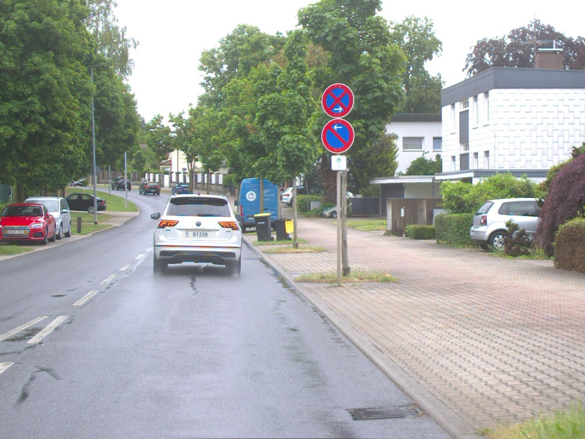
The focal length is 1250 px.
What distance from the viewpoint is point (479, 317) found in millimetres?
15119

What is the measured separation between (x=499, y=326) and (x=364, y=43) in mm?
10364

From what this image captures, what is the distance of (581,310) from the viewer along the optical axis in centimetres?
1575

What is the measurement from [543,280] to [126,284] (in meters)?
6.99

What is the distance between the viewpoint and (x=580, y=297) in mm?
17383

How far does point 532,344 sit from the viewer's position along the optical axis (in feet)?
40.2

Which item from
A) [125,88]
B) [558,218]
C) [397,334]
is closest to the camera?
[397,334]

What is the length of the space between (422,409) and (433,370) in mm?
1691

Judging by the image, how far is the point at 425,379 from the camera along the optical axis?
10258 mm

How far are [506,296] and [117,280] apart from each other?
729 cm

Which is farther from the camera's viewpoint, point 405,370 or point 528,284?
point 528,284

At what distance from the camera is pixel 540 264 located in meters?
25.4

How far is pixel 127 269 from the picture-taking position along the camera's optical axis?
81.7ft

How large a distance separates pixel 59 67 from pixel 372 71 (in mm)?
21343

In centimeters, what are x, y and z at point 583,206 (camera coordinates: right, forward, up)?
(686, 2958, 30)

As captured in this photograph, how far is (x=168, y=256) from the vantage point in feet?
82.1

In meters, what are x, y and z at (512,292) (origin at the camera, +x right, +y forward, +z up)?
(3.27, 18.67, -1.08)

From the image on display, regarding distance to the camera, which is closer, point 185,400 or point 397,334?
point 185,400

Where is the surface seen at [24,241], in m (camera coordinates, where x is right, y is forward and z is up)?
(-7.89, 36.73, -0.64)

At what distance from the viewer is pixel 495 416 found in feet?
28.0

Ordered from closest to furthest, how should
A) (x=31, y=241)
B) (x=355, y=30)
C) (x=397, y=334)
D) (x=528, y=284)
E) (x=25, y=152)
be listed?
(x=397, y=334), (x=528, y=284), (x=355, y=30), (x=31, y=241), (x=25, y=152)

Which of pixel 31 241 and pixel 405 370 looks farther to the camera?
pixel 31 241

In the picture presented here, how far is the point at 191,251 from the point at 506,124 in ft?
113
